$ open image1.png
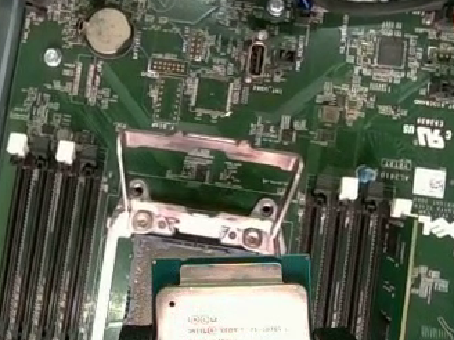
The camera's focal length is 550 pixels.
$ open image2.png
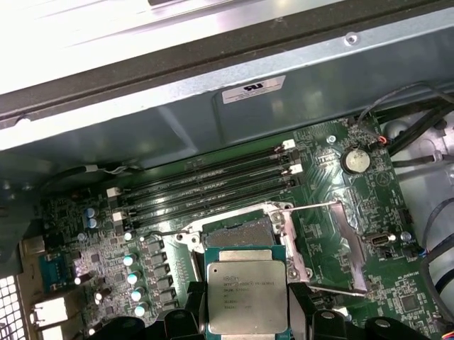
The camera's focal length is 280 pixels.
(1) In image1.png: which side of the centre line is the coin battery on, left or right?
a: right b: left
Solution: b: left
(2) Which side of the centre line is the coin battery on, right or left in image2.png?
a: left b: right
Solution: b: right
